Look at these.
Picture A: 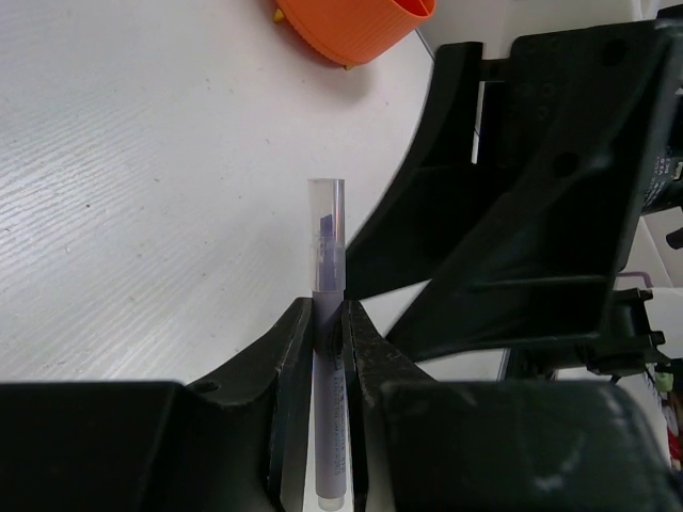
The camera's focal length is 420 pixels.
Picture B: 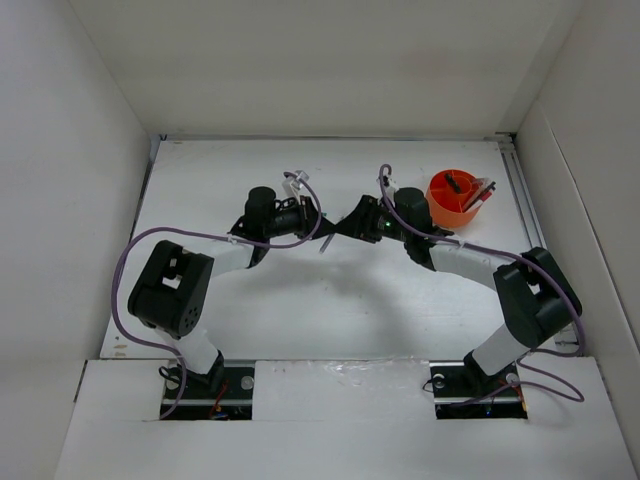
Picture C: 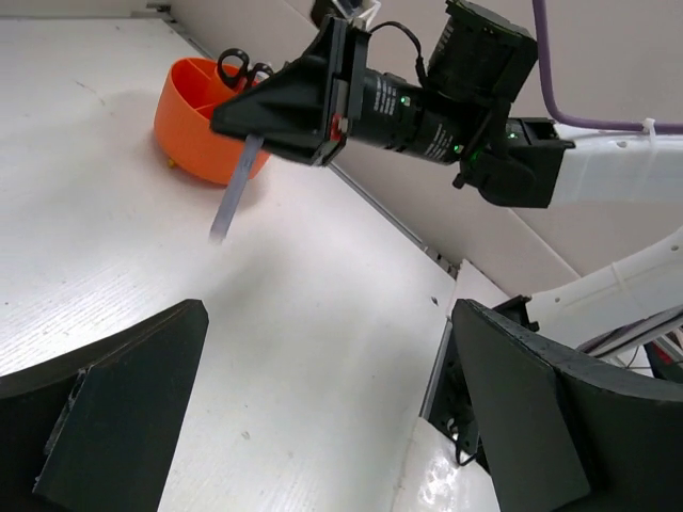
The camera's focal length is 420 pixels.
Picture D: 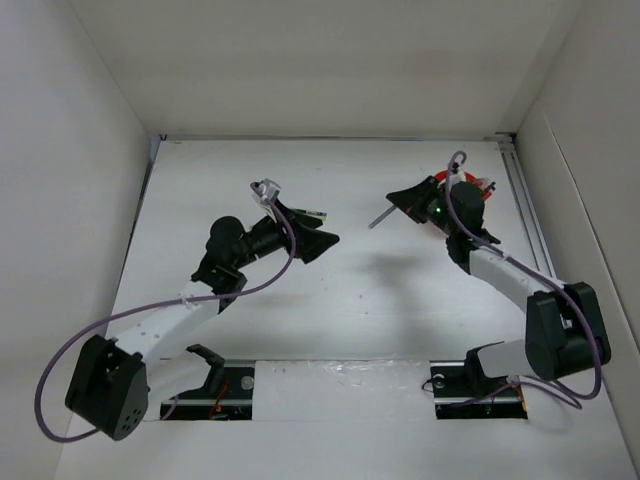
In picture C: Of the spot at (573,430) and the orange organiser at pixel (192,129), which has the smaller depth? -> Comparing the spot at (573,430) with the orange organiser at pixel (192,129), the nearer to the camera is the spot at (573,430).
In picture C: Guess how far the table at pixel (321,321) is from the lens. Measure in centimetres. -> Relative to the camera, the table at pixel (321,321) sits at a depth of 50.8 centimeters.
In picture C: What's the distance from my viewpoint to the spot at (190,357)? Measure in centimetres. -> In camera coordinates, the spot at (190,357) has a depth of 13.7 centimeters.
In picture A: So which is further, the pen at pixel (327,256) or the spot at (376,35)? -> Checking the pen at pixel (327,256) against the spot at (376,35), the farther from the camera turns out to be the spot at (376,35).
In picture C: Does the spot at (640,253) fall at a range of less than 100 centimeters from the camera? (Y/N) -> Y
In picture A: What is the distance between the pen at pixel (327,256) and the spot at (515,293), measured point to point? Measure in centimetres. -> The real-world distance between the pen at pixel (327,256) and the spot at (515,293) is approximately 6.6 centimeters.
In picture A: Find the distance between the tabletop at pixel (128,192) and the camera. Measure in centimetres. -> The range from the camera to the tabletop at pixel (128,192) is 23.8 centimeters.
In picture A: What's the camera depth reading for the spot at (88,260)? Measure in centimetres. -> The scene depth at the spot at (88,260) is 21.4 centimeters.
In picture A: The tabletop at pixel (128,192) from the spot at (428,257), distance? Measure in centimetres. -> The 3D distance between the tabletop at pixel (128,192) and the spot at (428,257) comes to 17.3 centimeters.
